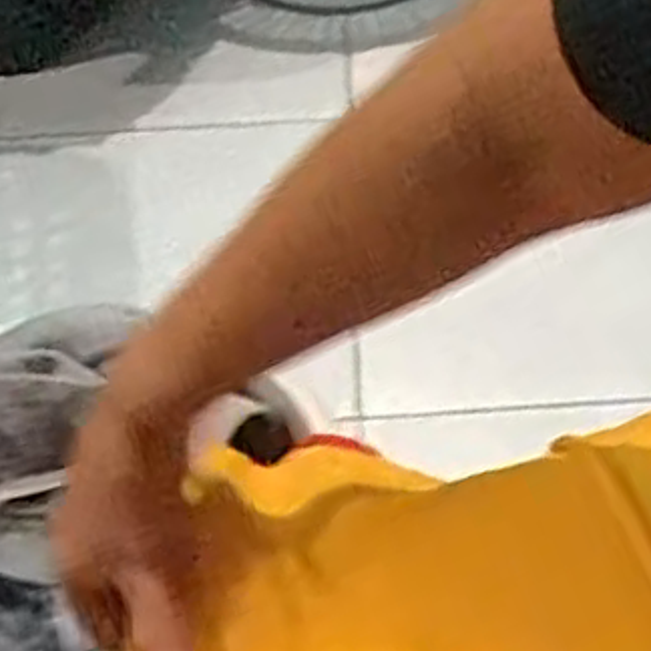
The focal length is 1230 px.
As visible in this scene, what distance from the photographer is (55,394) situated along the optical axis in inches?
25.25

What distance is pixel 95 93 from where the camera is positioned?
1.373 metres

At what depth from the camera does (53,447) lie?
678 millimetres

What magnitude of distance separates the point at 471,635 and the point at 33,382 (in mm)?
278

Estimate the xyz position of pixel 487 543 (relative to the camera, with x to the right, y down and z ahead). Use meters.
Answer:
(0.061, 0.080, 0.471)

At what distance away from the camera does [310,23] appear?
1447 millimetres

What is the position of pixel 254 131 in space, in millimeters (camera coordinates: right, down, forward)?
(-78, -214, 1346)

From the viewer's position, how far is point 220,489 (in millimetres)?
552

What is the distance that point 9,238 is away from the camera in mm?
1288

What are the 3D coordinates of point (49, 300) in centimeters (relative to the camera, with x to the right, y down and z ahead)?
(-26.9, -2.7, 123.2)

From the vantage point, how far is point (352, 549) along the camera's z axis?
1.643 ft

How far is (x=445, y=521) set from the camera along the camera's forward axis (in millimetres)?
487

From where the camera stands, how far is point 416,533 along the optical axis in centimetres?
48.9
